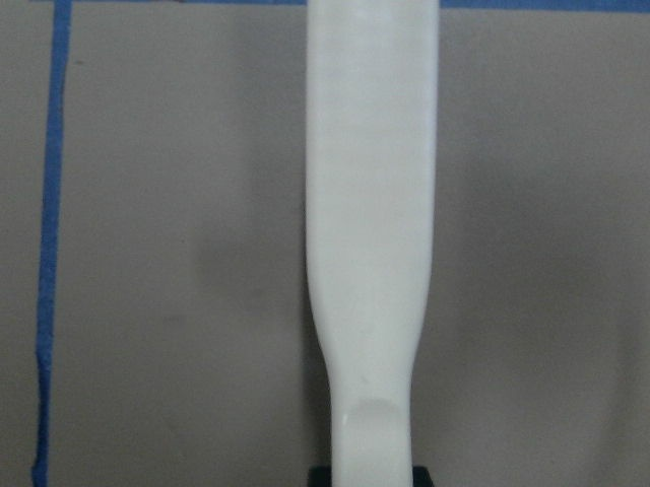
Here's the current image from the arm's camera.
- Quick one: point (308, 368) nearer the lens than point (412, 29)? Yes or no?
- no
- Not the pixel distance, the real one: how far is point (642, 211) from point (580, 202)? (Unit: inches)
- 1.2 inches
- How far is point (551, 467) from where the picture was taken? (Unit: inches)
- 9.6 inches
